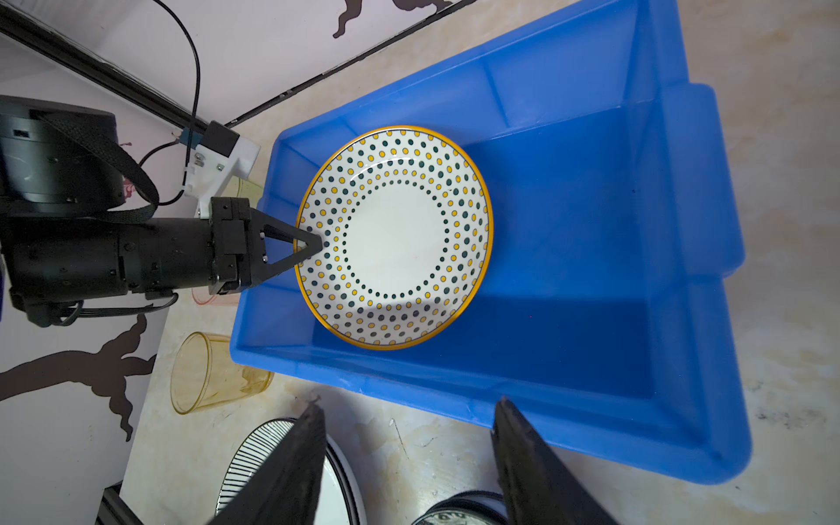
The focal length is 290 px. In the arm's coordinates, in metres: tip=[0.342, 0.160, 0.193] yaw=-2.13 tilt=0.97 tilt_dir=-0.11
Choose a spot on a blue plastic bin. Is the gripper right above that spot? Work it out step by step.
Blue plastic bin: at (591, 228)
Going straight down, the gripper lands at: (486, 398)
Gap right in the picture ≈ 0.070 m
Gap up in the picture ≈ 0.112 m
Picture right, in the arm's axes = (cos(yaw), sin(yaw)) = (cos(-2.13), sin(-2.13)) = (-0.531, -0.848)
Picture up, in the arm's axes = (-sin(yaw), cos(yaw)) = (0.848, -0.531)
Move = gap right * picture right + gap up * picture up = 0.070 * (-0.531, -0.848) + 0.112 * (0.848, -0.531) = (0.058, -0.119) m
Goal = tip + move = (0.342, 0.160) + (0.058, -0.119) = (0.400, 0.041) m
Distance to move = sqrt(0.058^2 + (-0.119)^2) = 0.132 m
Lined up (within 0.02 m)? 0.132 >= 0.02, so no
